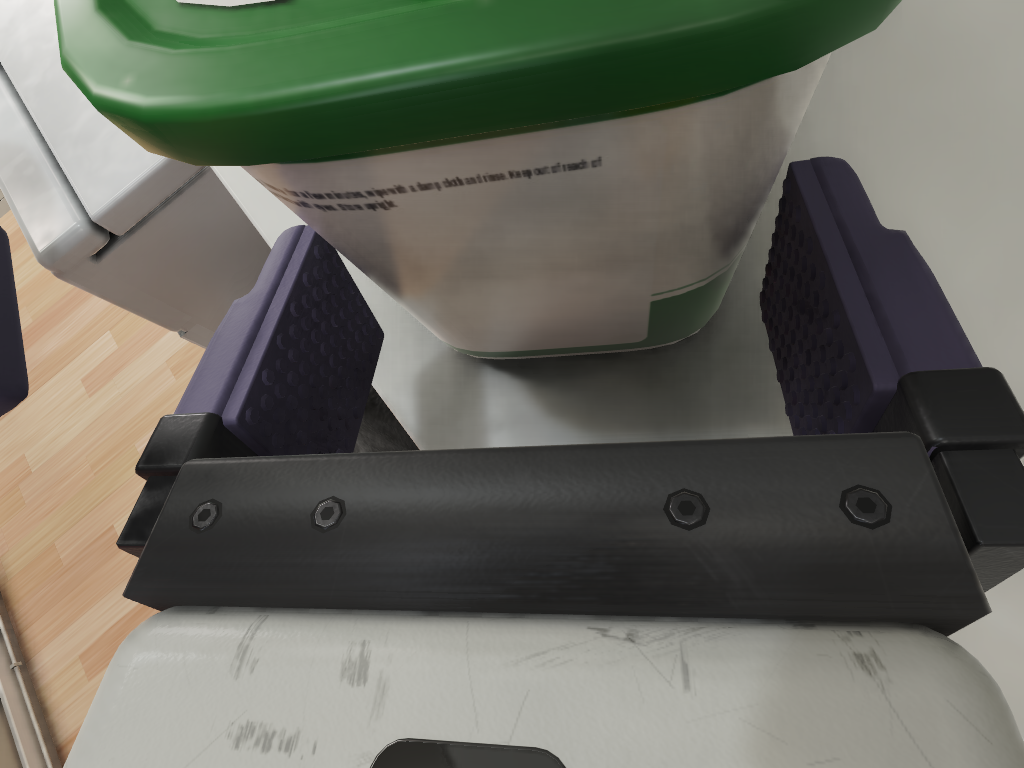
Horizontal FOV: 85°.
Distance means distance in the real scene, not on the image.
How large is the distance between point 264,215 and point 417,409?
10.1 cm

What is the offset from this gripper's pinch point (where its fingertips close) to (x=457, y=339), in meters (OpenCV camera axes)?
(-0.023, 0.015, 0.025)

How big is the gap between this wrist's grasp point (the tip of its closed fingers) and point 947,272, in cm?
11.2

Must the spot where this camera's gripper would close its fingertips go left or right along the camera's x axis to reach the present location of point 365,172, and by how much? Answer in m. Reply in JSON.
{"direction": "left", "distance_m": 0.029}

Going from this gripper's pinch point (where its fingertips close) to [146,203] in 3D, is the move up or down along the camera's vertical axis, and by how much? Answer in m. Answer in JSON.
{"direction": "up", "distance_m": 0.097}

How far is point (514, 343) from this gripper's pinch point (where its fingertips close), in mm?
31

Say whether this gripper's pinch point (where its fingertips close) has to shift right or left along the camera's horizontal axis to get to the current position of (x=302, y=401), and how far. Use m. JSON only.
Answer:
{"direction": "left", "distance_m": 0.050}

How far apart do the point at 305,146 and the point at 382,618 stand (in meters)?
0.054

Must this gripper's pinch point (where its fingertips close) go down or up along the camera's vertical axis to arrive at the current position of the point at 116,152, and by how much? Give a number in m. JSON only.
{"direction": "up", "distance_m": 0.131}

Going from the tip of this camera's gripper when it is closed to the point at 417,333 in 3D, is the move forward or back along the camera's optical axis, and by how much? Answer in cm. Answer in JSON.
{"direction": "forward", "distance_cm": 5.3}

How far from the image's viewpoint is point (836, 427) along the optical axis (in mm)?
86

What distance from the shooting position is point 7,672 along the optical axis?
1198mm

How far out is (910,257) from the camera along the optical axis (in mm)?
84

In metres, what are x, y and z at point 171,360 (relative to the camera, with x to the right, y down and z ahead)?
(-0.846, -0.058, 1.391)

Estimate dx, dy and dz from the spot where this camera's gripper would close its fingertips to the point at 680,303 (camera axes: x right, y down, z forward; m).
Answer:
(0.030, 0.009, 0.001)

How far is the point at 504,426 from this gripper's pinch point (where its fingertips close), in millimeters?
56

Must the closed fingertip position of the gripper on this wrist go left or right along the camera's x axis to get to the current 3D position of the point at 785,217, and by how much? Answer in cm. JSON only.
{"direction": "right", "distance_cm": 4.4}

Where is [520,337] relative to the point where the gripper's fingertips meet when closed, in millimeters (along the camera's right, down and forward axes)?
(-6, 15, 20)

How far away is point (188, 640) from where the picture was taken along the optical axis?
0.209 feet

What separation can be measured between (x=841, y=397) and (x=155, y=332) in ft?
5.429
